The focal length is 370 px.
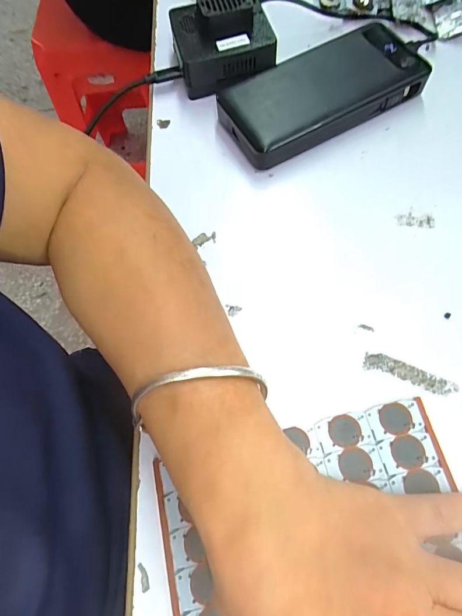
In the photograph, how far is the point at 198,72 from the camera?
303 millimetres

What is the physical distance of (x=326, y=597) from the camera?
0.143 meters

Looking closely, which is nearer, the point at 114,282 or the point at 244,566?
the point at 244,566

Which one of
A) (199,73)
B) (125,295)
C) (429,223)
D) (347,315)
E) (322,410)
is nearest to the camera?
(125,295)

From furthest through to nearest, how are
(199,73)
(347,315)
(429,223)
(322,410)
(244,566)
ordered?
(199,73) → (429,223) → (347,315) → (322,410) → (244,566)

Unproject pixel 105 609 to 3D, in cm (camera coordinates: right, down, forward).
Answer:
(-7.7, 18.5, 22.6)

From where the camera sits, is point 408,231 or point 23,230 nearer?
point 23,230

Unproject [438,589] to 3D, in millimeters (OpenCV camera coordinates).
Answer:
(89, 121, 158)

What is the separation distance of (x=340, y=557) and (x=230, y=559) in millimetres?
45

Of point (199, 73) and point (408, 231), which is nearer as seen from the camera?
point (408, 231)

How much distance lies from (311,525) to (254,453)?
0.036m

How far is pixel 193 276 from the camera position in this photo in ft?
0.659

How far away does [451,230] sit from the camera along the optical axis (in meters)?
0.261

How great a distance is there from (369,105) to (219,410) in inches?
10.40

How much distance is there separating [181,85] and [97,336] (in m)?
0.249

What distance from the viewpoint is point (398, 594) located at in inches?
5.87

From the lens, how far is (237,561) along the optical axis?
14.4 centimetres

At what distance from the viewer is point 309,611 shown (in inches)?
5.56

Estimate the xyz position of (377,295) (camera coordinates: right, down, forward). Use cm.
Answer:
(9.7, -0.8, 24.4)

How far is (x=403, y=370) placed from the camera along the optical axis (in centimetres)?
22.5

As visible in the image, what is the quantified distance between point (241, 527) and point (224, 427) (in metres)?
0.038

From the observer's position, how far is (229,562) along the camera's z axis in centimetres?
14.5
